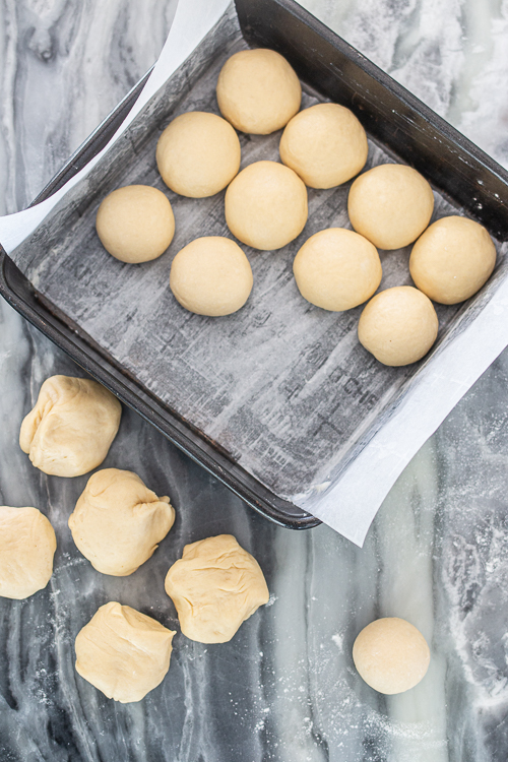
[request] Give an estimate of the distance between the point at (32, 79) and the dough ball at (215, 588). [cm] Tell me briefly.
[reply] It's about 32.0 cm.
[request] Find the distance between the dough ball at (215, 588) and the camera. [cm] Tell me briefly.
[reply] Looks like 44.7 cm.
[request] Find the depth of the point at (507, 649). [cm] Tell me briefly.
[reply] It's roughly 47.4 cm from the lens.
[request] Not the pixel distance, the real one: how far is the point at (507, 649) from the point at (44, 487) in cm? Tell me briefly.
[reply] I'd say 29.7 cm.
